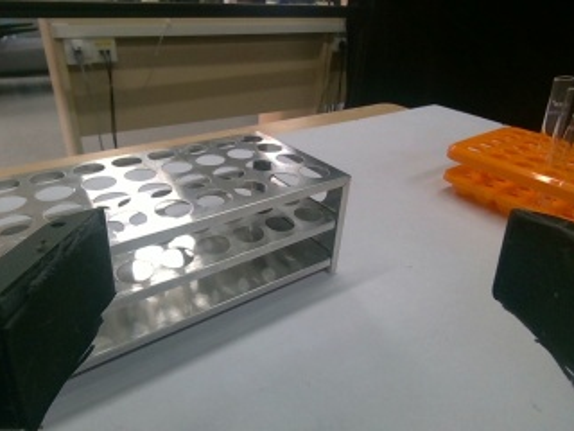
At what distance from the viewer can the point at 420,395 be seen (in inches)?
7.78

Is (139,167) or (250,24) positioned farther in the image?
(250,24)

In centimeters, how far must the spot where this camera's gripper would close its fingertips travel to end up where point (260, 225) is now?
12.1

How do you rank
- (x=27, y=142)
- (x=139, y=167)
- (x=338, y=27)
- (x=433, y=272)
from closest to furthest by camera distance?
1. (x=139, y=167)
2. (x=433, y=272)
3. (x=338, y=27)
4. (x=27, y=142)

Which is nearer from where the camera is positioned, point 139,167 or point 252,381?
point 252,381

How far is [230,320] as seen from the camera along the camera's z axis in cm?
23.0

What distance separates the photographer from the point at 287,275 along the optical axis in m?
0.25

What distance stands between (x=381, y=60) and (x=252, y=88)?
0.57 meters

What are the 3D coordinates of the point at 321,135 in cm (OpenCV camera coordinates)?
(4.7, -10.8, 53.5)

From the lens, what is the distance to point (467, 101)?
1264mm

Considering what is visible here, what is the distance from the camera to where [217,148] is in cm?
27.1

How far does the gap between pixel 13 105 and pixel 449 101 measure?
125.61 inches

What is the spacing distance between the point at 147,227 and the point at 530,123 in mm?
1223

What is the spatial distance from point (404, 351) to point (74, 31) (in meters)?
1.53

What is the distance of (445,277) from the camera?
0.929 ft

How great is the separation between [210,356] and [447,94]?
133.5cm

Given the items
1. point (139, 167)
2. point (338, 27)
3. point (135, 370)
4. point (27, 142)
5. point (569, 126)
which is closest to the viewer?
point (135, 370)

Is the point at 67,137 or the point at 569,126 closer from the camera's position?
the point at 569,126

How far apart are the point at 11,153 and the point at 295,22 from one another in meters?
1.73

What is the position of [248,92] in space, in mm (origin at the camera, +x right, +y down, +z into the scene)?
(-176, -553, 1748)

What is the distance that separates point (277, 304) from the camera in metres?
0.25

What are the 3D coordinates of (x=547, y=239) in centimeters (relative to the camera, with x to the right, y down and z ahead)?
(5.1, 0.5, 7.9)

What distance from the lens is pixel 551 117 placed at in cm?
35.8

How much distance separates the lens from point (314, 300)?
0.824 feet

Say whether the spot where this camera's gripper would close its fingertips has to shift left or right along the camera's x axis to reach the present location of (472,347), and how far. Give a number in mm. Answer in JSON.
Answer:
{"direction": "right", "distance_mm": 103}

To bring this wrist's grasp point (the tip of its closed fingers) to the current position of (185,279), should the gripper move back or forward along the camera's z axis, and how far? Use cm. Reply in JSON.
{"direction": "forward", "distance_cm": 8.6}

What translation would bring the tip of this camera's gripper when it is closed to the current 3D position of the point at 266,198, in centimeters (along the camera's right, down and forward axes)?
(-1.4, -1.1, 10.0)
